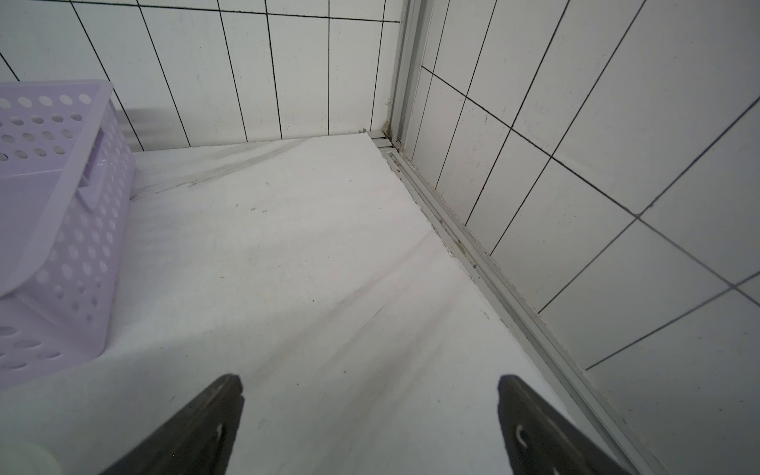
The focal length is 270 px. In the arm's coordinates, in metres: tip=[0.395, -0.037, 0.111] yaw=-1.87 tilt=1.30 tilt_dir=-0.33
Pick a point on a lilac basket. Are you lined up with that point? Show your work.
Lilac basket: pixel (56, 276)
Spot straight below the gripper: (356, 453)
Offset right in the image ≈ -0.179 m
Offset up in the image ≈ 0.062 m
Image right, in the arm's axes = (cos(yaw), sin(yaw)) = (cos(-1.87), sin(-1.87)) = (-0.295, -0.956)
Image up, in the arm's axes = (-sin(yaw), cos(yaw)) = (0.956, -0.295)
Move = offset right × image right + offset up × image up = -0.179 × (-0.295, -0.956) + 0.062 × (0.956, -0.295) = (0.112, 0.153) m
Goal = tip + move = (0.395, -0.037) + (0.112, 0.153) = (0.507, 0.116) m
Length of the move = √(0.112² + 0.153²) = 0.190 m
Lined up (within 0.02 m)? 0.190 ≥ 0.02, so no
